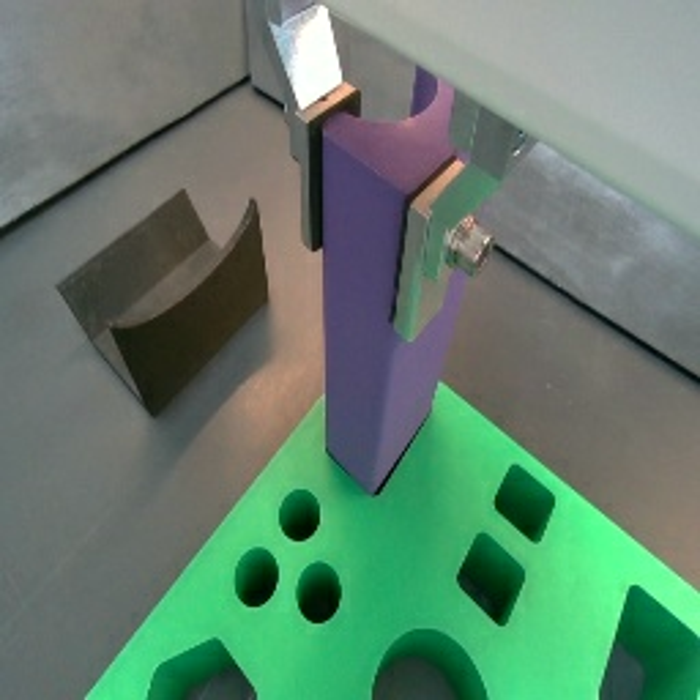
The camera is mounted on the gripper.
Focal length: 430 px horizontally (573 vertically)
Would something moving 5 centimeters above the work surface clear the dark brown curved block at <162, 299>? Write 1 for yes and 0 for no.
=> 0
